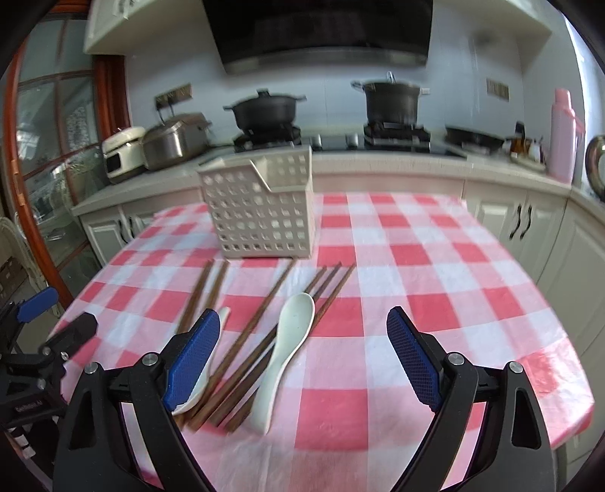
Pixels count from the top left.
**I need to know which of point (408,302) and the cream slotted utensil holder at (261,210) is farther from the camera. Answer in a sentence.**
In this photo, of point (408,302) and the cream slotted utensil holder at (261,210), the more distant one is the cream slotted utensil holder at (261,210).

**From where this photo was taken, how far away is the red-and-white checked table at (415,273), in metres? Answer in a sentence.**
The red-and-white checked table at (415,273) lies at roughly 0.289 metres from the camera.

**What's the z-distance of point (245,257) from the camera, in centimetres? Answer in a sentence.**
Point (245,257) lies at roughly 35.7 centimetres from the camera.

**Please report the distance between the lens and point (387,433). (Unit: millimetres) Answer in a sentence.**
The estimated depth of point (387,433) from the camera is 131 millimetres.

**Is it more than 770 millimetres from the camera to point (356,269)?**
no

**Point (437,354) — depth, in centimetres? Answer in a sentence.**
The z-distance from the camera to point (437,354) is 7.1 centimetres.

